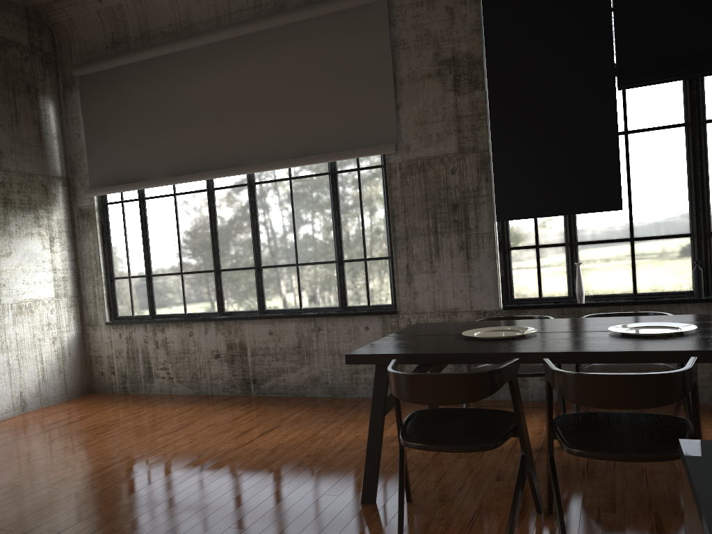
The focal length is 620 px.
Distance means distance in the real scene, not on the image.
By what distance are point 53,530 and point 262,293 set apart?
4.02 metres

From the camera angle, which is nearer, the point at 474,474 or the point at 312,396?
the point at 474,474

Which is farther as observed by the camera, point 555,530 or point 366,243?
point 366,243

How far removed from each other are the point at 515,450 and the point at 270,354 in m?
3.57

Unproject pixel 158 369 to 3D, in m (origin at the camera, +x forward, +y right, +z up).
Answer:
(8.27, -2.65, -1.11)

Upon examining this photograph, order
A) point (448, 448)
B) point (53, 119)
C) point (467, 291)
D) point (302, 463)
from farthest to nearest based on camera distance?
1. point (53, 119)
2. point (467, 291)
3. point (302, 463)
4. point (448, 448)

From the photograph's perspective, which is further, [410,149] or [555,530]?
[410,149]

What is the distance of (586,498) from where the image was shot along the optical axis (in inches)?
153

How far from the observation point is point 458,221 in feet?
21.5

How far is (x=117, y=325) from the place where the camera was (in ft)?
27.9

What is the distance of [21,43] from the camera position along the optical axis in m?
8.00

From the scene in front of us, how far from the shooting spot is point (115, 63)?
7997 mm

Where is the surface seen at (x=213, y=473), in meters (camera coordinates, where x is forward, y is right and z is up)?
(4.92, -1.14, -1.49)

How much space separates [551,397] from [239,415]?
4199 millimetres

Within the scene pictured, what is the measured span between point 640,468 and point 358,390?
11.3 feet

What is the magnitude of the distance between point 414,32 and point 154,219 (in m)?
4.13

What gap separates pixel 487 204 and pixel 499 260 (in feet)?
2.00

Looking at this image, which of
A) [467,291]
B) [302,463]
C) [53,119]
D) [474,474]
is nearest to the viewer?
[474,474]

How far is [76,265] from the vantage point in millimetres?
8631

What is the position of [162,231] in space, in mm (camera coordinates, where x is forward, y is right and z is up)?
(8206, -2579, 732)

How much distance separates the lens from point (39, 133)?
8.19 m

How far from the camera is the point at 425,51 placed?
6567 millimetres

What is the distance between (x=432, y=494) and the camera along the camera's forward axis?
4167 mm
